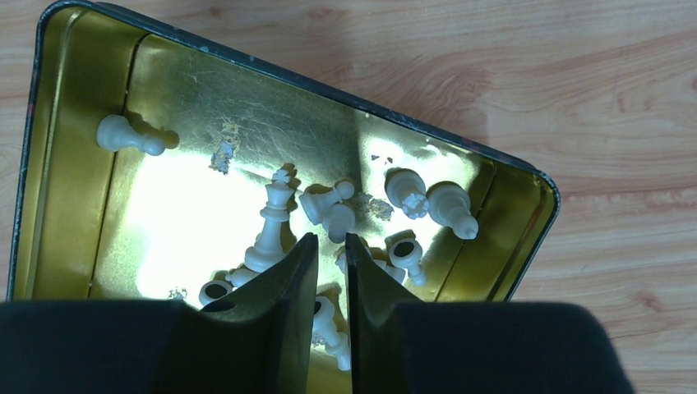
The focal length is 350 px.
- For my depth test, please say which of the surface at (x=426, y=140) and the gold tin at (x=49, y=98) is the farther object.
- The surface at (x=426, y=140)
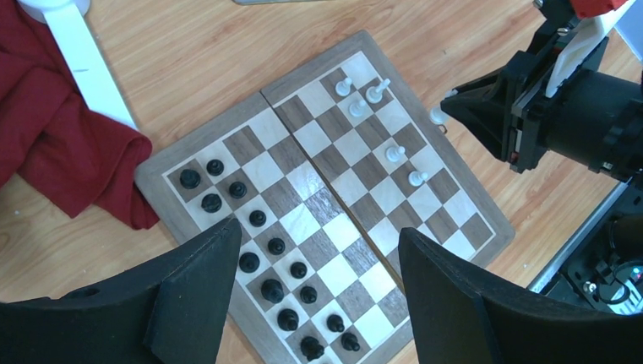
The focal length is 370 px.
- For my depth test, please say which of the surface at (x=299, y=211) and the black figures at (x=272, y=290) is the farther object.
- The surface at (x=299, y=211)
